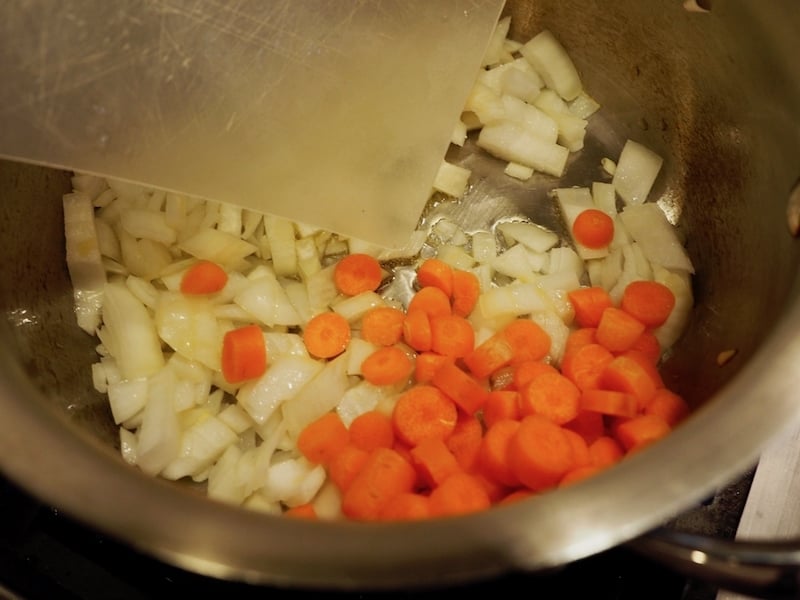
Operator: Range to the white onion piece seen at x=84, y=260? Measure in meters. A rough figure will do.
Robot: 0.40 m
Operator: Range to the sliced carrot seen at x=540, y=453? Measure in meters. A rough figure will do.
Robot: 0.34 m
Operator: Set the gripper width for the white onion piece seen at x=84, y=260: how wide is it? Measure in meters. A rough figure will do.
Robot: 0.01 m
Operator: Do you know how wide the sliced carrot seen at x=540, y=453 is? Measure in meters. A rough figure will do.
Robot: 0.02 m
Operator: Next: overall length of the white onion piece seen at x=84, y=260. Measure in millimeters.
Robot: 49 mm
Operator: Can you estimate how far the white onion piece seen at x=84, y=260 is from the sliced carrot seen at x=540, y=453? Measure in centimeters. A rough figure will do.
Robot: 17 cm
